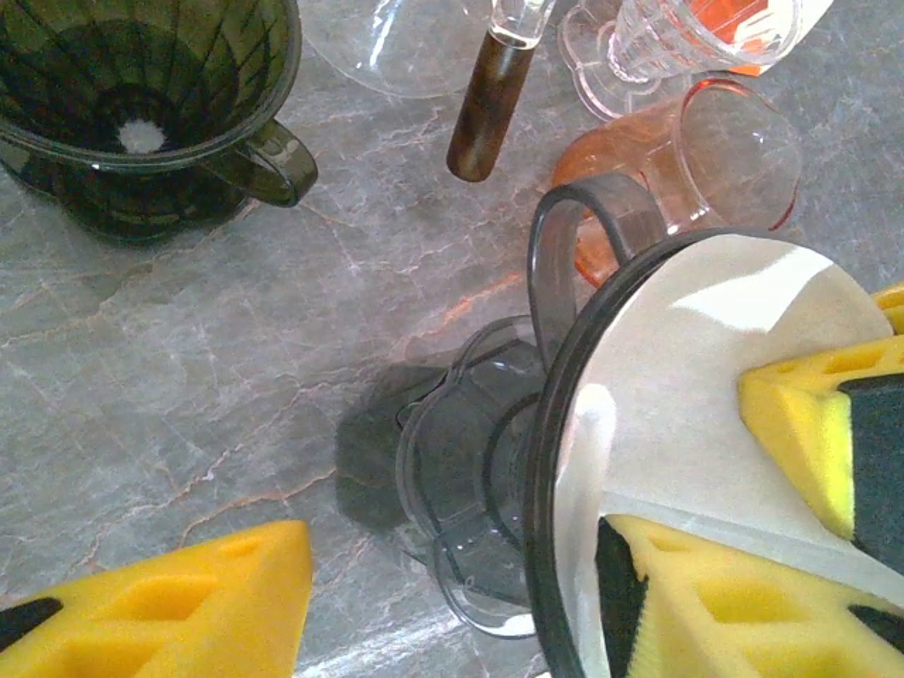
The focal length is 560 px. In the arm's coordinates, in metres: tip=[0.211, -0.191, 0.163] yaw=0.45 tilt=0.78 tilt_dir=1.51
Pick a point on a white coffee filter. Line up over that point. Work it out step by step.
White coffee filter: pixel (680, 352)
Spot straight below the gripper: (296, 496)
Gap right in the picture ~ 0.053 m
Gap up in the picture ~ 0.037 m
Picture right, in the arm's axes = (cos(yaw), sin(yaw)) = (cos(0.45), sin(0.45)) = (0.900, 0.435)
Picture up, in the arm's axes = (-sin(yaw), cos(yaw)) = (-0.435, 0.900)
Move = gap right * picture right + gap up * picture up = 0.053 * (0.900, 0.435) + 0.037 * (-0.435, 0.900) = (0.032, 0.056) m
New position = tip + move = (0.211, -0.191) + (0.032, 0.056) = (0.243, -0.135) m
Distance to move = sqrt(0.032**2 + 0.056**2) = 0.064 m
Lined up before moving (within 0.02 m)? 0.064 >= 0.02, so no
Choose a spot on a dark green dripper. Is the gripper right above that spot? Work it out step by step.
Dark green dripper: pixel (141, 127)
Spot straight below the gripper: (296, 496)
Gap right in the picture ~ -0.070 m
Gap up in the picture ~ 0.152 m
Picture right, in the arm's axes = (cos(yaw), sin(yaw)) = (cos(0.45), sin(0.45)) = (0.900, 0.435)
Picture up, in the arm's axes = (-sin(yaw), cos(yaw)) = (-0.435, 0.900)
Move = gap right * picture right + gap up * picture up = -0.070 * (0.900, 0.435) + 0.152 * (-0.435, 0.900) = (-0.129, 0.106) m
New position = tip + move = (0.211, -0.191) + (-0.129, 0.106) = (0.082, -0.085) m
Distance to move = sqrt((-0.129)**2 + 0.106**2) = 0.167 m
Lined up (within 0.02 m)? 0.167 >= 0.02, so no
